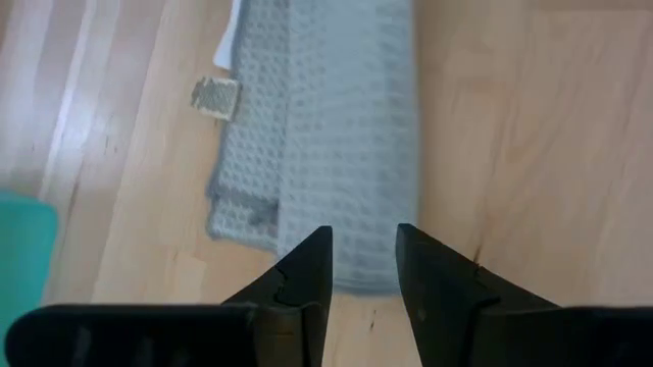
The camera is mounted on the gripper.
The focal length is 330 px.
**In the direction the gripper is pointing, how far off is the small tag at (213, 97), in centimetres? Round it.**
Approximately 13 cm.

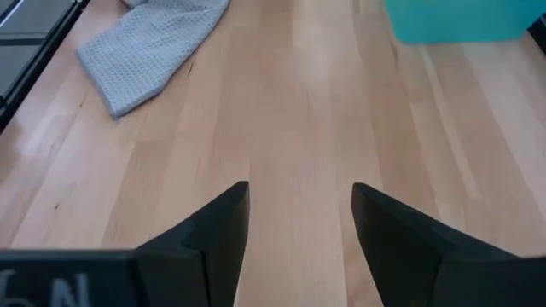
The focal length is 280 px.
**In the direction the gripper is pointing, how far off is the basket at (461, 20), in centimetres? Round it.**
Approximately 30 cm.

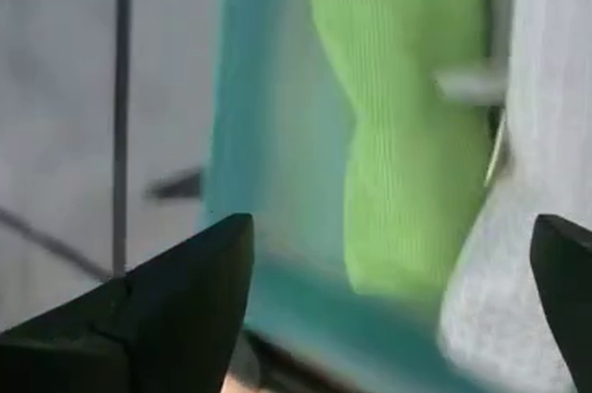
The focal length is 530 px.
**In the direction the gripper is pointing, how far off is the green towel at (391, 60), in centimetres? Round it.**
Approximately 12 cm.

